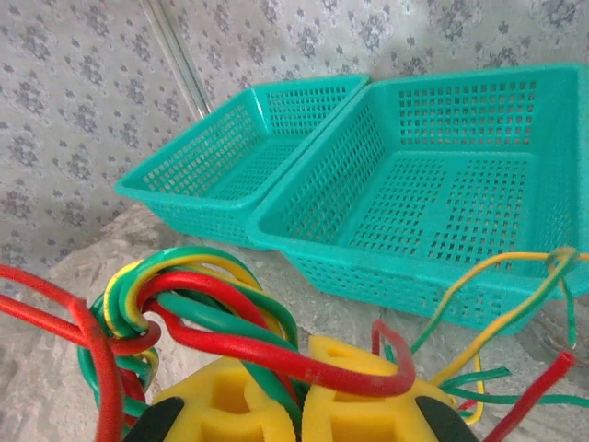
Question: Which of pixel (421, 35) and pixel (49, 215) is the camera farther from?
Answer: Pixel (49, 215).

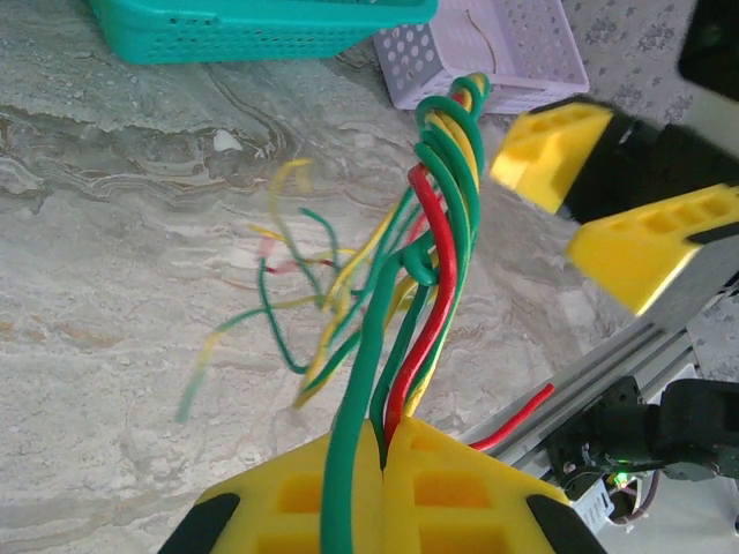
Question: Which of pixel (295, 237) and pixel (209, 37) is the camera farther from?
Answer: Pixel (295, 237).

